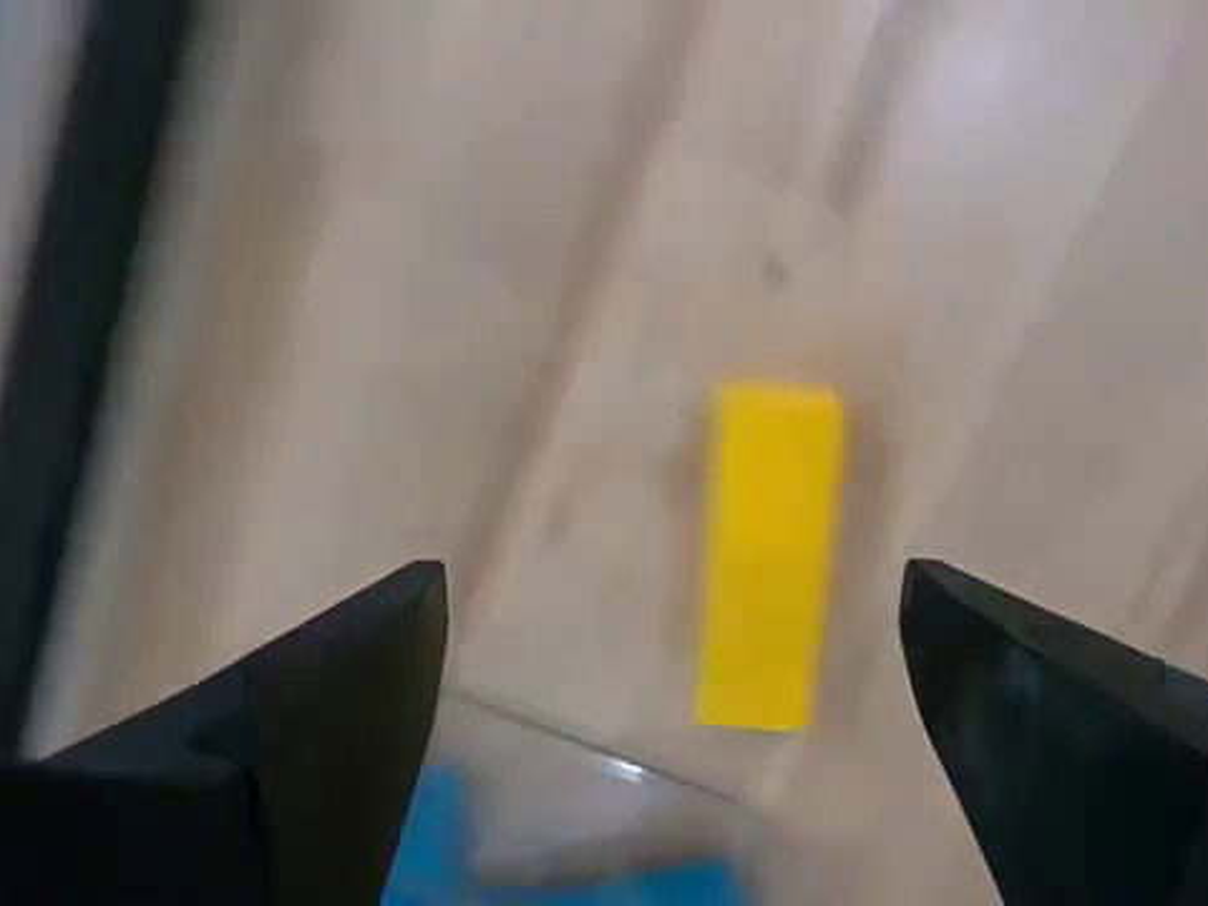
What's the span of the yellow bar block along its longest direction, in centimeters?
That's around 7.8 centimetres.
